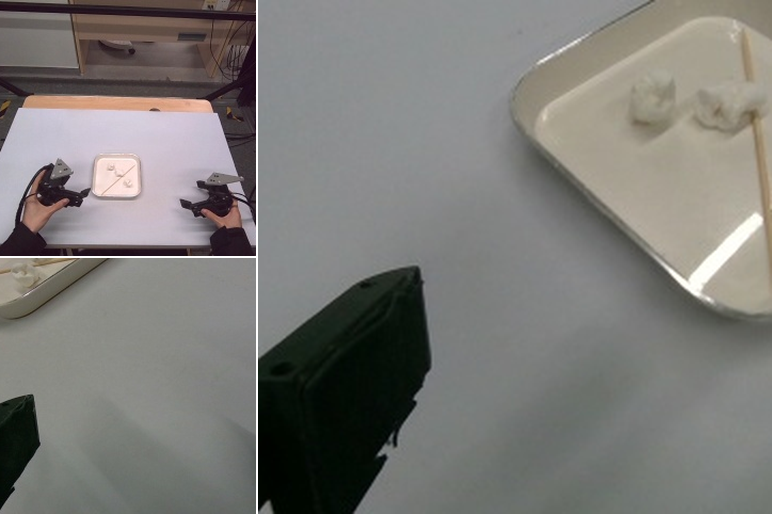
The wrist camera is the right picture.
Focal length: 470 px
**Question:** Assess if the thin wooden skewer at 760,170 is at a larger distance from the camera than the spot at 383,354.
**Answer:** yes

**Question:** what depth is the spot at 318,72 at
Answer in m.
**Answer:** 0.254 m

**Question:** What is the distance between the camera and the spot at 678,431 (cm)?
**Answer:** 14.1 cm

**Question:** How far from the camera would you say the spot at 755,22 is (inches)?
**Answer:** 8.8 in

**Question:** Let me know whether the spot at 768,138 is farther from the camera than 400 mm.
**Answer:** no

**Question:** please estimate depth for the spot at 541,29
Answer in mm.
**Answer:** 250 mm

